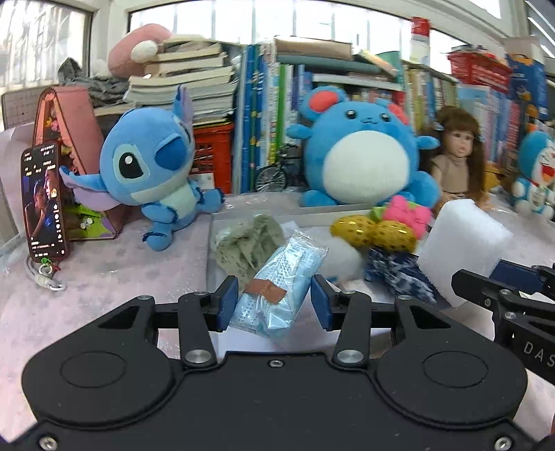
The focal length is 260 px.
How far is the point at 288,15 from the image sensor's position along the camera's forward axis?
599 millimetres

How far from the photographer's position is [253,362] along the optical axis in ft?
0.193

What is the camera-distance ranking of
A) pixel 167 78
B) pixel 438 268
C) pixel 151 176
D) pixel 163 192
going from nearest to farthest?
pixel 438 268, pixel 151 176, pixel 163 192, pixel 167 78

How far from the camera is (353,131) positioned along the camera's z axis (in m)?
0.377

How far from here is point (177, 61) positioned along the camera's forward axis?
389 millimetres

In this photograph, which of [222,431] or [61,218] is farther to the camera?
[61,218]

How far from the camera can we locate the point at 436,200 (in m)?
0.416

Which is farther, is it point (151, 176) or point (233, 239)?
point (151, 176)

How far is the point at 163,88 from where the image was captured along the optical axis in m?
0.370

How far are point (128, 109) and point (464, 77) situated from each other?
2.735 ft

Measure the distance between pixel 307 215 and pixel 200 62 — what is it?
0.334 m

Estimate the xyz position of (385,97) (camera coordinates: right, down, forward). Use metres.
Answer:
(0.237, -0.262, 0.481)

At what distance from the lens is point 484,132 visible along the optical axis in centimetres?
50.6

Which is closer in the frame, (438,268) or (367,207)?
(438,268)

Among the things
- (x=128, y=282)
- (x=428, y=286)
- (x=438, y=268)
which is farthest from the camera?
(x=128, y=282)

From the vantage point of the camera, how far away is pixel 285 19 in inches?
23.81

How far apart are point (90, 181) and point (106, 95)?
27.9 cm

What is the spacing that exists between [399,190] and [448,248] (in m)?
0.273

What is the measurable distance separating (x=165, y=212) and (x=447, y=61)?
2.883 ft

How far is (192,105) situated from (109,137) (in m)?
0.161

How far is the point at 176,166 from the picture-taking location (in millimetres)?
303

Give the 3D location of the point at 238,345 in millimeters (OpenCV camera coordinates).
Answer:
(-30, 103, 191)

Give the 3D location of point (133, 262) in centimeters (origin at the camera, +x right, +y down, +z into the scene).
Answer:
(-18.1, 5.6, 28.8)
